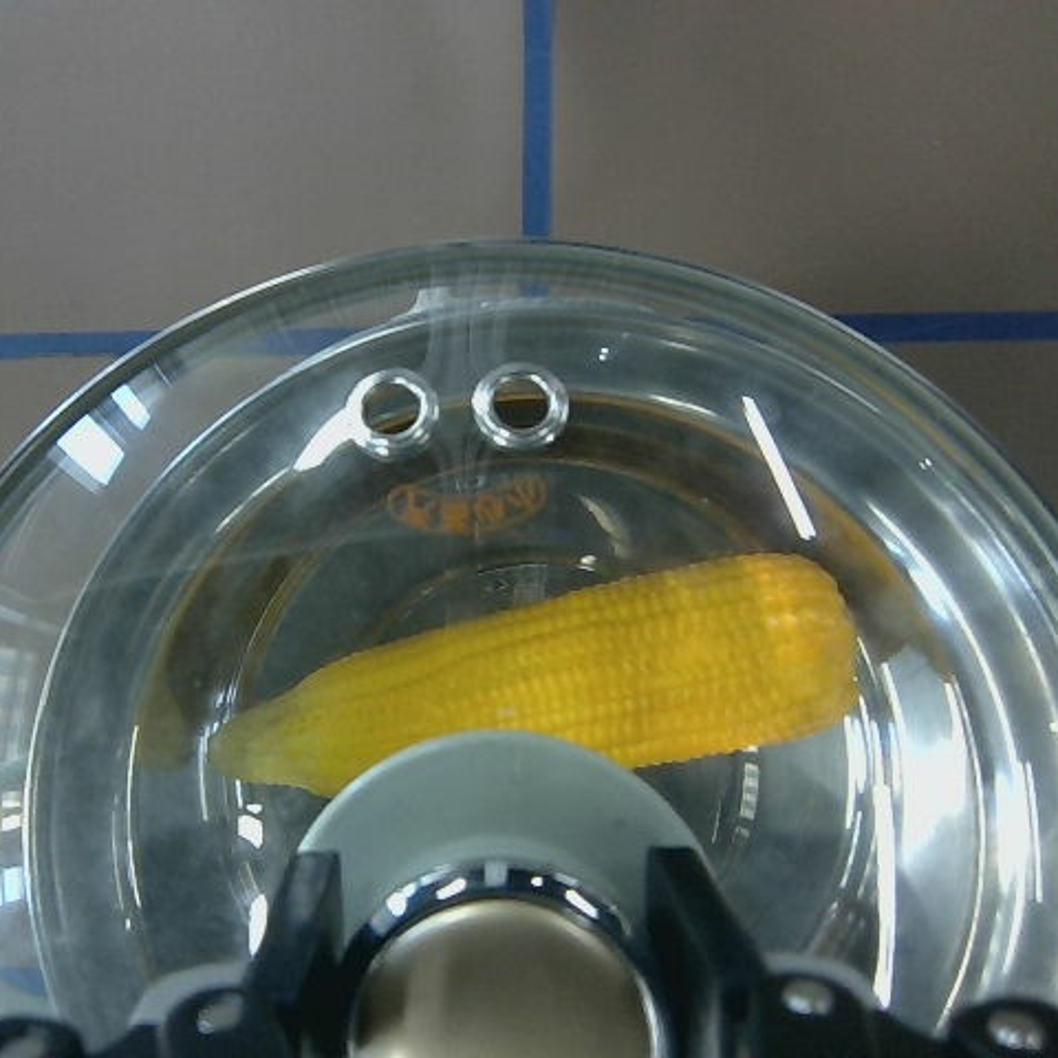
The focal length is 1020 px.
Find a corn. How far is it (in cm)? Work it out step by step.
Location: (724, 655)
Edges: (212, 761), (853, 628)
Apparent size = √((853 − 212)² + (761 − 628)²) = 655 px
True size ≈ 16.8 cm
Depth = focal length × true size / apparent size = 1020 × 16.8 / 655 = 26.2 cm
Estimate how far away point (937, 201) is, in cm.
35.0
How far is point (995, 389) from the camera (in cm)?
34.5
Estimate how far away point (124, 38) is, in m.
0.39
